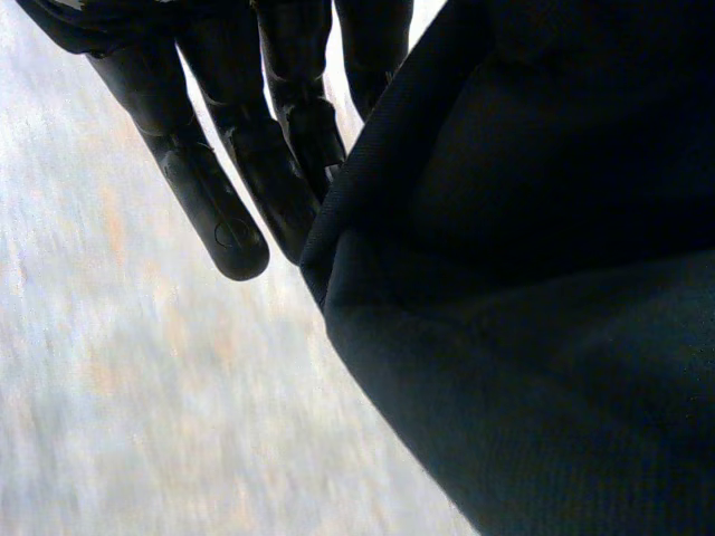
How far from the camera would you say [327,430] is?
1.910 ft

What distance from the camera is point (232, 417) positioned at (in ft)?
1.84

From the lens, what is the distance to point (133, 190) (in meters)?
0.58

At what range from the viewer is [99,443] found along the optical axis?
523 mm

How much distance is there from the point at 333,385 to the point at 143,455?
247mm

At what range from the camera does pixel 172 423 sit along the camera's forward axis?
1.786ft

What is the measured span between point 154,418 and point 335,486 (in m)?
0.25

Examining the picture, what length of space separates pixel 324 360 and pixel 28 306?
1.220 ft

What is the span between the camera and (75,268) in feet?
1.80

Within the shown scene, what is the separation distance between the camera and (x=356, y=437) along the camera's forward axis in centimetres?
58.9

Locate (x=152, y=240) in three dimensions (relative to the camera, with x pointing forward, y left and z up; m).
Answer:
(0.575, 0.271, 0.041)

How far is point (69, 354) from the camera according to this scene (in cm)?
53.3

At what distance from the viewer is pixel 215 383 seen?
0.56 metres

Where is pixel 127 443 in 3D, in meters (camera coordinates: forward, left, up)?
(0.529, 0.281, -0.210)

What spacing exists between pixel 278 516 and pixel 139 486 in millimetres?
173

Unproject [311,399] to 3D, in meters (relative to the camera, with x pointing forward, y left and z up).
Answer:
(0.585, 0.063, -0.170)

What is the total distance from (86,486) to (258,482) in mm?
199

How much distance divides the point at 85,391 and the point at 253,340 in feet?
0.68
